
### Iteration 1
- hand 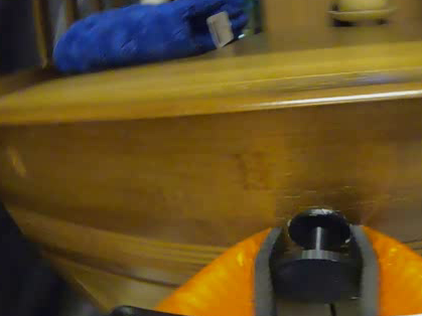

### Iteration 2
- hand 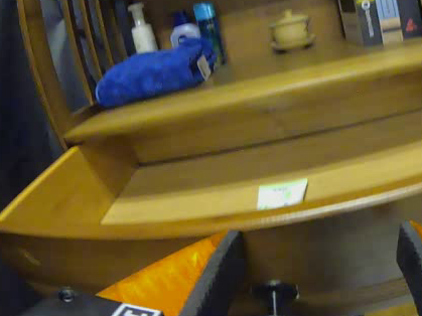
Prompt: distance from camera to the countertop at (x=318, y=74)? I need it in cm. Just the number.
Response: 33.4

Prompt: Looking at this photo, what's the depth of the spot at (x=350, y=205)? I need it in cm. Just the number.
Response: 13.6

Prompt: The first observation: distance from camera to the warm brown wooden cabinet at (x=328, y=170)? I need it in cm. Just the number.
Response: 12.9

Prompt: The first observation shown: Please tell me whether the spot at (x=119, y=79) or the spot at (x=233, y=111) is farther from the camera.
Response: spot at (x=119, y=79)

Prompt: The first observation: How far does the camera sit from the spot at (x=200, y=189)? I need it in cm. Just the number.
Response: 15.4

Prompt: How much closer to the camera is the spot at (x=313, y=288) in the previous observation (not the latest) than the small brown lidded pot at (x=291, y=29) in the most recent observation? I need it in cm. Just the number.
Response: 41.5

